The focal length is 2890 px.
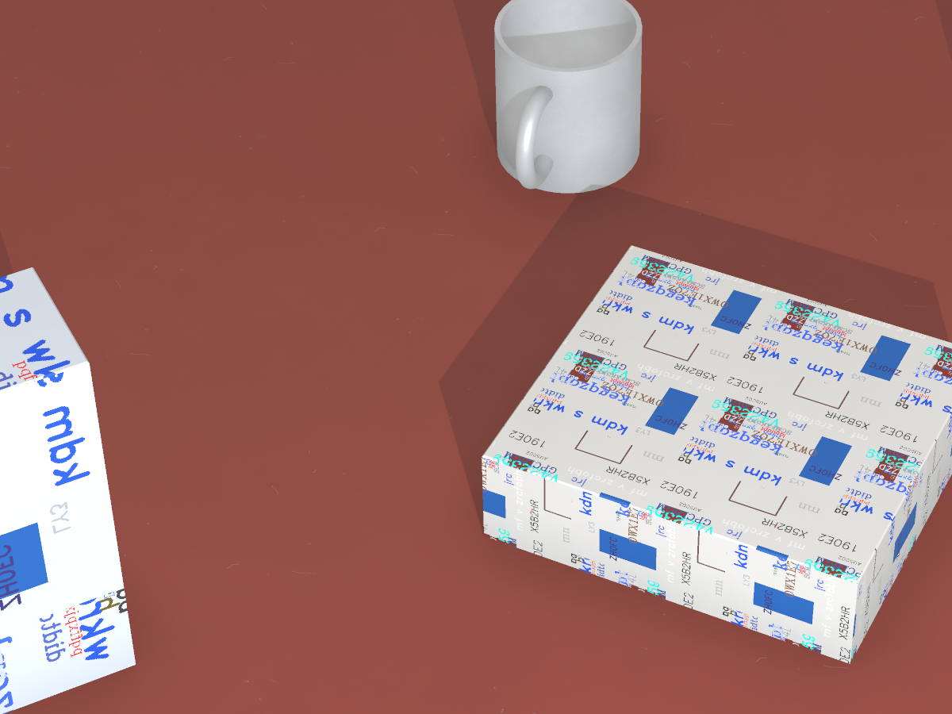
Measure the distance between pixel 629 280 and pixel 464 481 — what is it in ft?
0.43

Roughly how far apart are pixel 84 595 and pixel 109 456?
0.16 metres

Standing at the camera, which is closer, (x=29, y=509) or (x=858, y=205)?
(x=29, y=509)

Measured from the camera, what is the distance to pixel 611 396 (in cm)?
139.5

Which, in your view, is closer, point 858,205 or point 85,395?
point 85,395

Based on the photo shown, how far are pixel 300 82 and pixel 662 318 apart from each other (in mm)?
339

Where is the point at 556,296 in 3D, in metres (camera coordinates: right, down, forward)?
(0.043, -0.032, 1.534)

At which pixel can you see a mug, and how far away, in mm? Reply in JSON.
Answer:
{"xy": [568, 106], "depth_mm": 1556}

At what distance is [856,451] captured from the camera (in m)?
1.36

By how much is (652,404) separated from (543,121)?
0.24 metres

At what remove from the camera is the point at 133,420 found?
1.47 m

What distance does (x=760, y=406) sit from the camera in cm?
138.8

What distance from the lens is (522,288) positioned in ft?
5.05

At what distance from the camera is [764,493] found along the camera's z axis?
1345mm

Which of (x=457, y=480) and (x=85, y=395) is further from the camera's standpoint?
(x=457, y=480)

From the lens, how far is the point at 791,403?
1.39 meters

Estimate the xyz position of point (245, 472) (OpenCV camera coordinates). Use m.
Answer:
(-0.115, 0.058, 1.442)

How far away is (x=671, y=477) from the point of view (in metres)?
1.35
